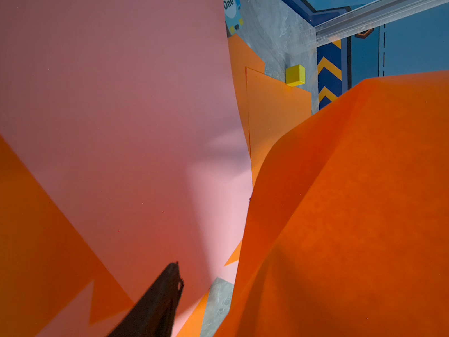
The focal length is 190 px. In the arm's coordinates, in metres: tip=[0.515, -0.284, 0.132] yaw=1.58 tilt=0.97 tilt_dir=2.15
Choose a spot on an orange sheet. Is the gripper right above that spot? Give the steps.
Orange sheet: pixel (36, 263)
Where the gripper would land: (137, 226)
Error right in the picture ≈ -0.062 m
Error up in the picture ≈ -0.007 m
Picture right, in the arm's axes = (cos(yaw), sin(yaw)) = (cos(1.58), sin(1.58)) = (-0.009, 1.000)
Picture up, in the arm's axes = (-sin(yaw), cos(yaw)) = (-1.000, -0.009)
Move = error right × picture right + error up × picture up = -0.062 × (-0.009, 1.000) + (-0.007) × (-1.000, -0.009) = (0.008, -0.062) m
Target = tip + move = (0.515, -0.284) + (0.008, -0.062) = (0.523, -0.346) m
Length of the move = √(0.008² + (-0.062)²) = 0.063 m
Lined up (within 0.02 m)? 0.063 ≥ 0.02, so no
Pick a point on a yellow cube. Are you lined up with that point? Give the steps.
Yellow cube: pixel (296, 79)
Where the gripper would land: (137, 226)
Error right in the picture ≈ 0.292 m
Error up in the picture ≈ 0.207 m
Picture right, in the arm's axes = (cos(yaw), sin(yaw)) = (cos(1.58), sin(1.58)) = (-0.009, 1.000)
Picture up, in the arm's axes = (-sin(yaw), cos(yaw)) = (-1.000, -0.009)
Move = error right × picture right + error up × picture up = 0.292 × (-0.009, 1.000) + 0.207 × (-1.000, -0.009) = (-0.210, 0.290) m
Target = tip + move = (0.515, -0.284) + (-0.210, 0.290) = (0.305, 0.006) m
Length of the move = √((-0.210)² + 0.290²) = 0.358 m
Lined up (within 0.02 m)? 0.358 ≥ 0.02, so no
